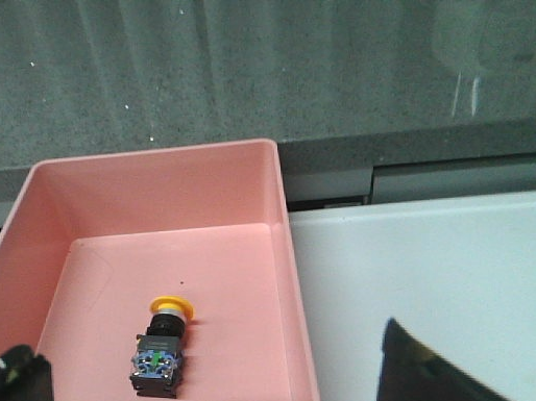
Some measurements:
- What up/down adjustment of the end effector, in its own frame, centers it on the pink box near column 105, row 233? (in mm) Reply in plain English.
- The up/down offset of the pink box near column 105, row 233 from the tool axis, in the gripper's own frame, is 118mm down.
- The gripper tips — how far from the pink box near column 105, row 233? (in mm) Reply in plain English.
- The pink box near column 105, row 233 is located 447mm from the end effector's fingertips.
